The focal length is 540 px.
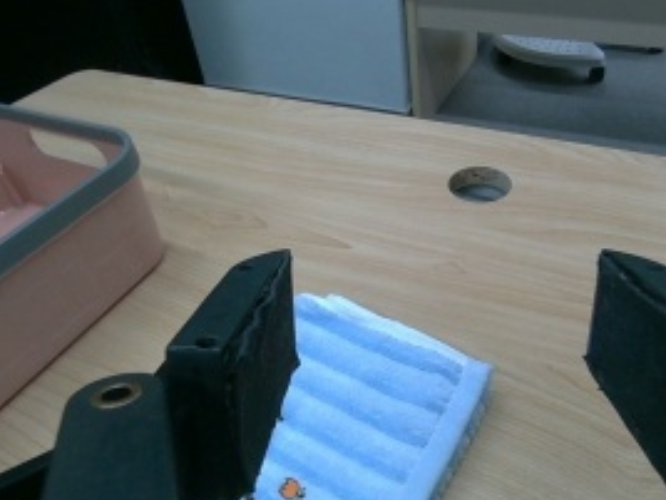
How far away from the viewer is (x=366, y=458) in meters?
0.245

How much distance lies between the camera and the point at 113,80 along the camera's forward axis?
67.6 cm

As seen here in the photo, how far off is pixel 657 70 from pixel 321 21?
1144 mm

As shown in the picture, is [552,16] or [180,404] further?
[552,16]

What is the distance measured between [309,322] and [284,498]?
0.095m

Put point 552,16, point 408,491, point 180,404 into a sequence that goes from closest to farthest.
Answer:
point 180,404 < point 408,491 < point 552,16

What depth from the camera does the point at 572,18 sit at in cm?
124.2

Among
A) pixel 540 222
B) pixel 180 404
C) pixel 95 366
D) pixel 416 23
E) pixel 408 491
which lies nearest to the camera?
pixel 180 404

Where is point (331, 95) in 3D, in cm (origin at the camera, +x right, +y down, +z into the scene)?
(0.1, -46.1, 163.3)

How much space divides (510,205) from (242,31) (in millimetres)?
1400

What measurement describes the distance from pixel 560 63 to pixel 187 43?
116.6 cm

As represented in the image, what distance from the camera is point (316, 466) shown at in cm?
24.5

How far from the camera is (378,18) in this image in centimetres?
143.2

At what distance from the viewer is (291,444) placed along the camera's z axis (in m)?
0.255

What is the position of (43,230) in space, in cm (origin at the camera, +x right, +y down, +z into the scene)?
(-15.3, -1.0, 30.6)

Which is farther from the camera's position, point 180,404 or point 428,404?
point 428,404

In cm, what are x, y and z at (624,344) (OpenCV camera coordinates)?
(4.7, 1.5, 8.3)

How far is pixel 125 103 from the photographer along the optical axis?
0.622m

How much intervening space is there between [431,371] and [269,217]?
0.669ft

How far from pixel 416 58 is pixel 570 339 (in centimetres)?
133.2

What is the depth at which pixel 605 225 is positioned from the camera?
14.12 inches

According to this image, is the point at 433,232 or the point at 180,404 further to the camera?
the point at 433,232

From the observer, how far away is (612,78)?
1711 mm
